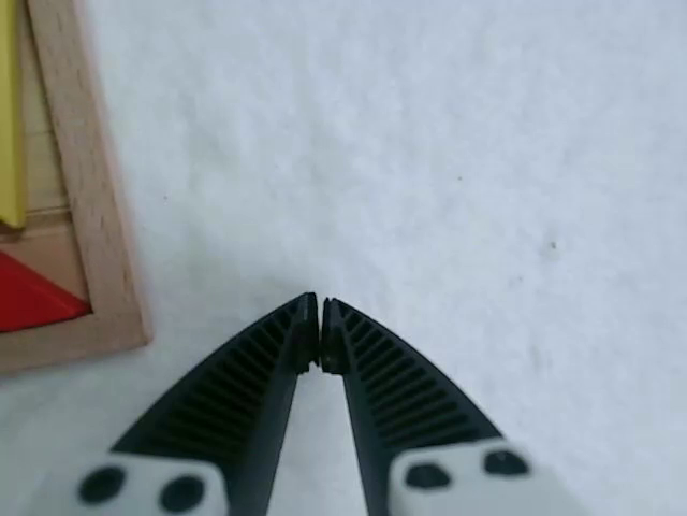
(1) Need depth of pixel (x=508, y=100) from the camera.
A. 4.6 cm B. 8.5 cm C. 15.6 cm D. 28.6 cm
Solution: C.
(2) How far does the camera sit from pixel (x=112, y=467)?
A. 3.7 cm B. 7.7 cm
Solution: B.
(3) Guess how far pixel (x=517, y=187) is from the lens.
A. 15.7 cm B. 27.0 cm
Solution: A.
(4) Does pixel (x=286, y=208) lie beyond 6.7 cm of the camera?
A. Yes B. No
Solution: A.
